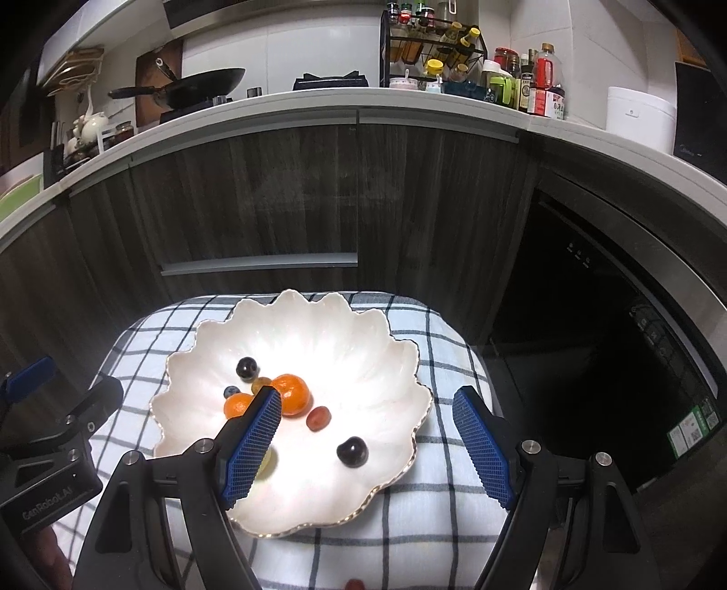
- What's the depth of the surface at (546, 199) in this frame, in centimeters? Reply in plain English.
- Approximately 47.0 centimeters.
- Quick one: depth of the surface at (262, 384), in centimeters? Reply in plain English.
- Estimated at 29.1 centimeters.
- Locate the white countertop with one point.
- (317, 102)
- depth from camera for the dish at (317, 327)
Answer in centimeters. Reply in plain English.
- The dish at (317, 327) sits about 35.1 centimeters away.
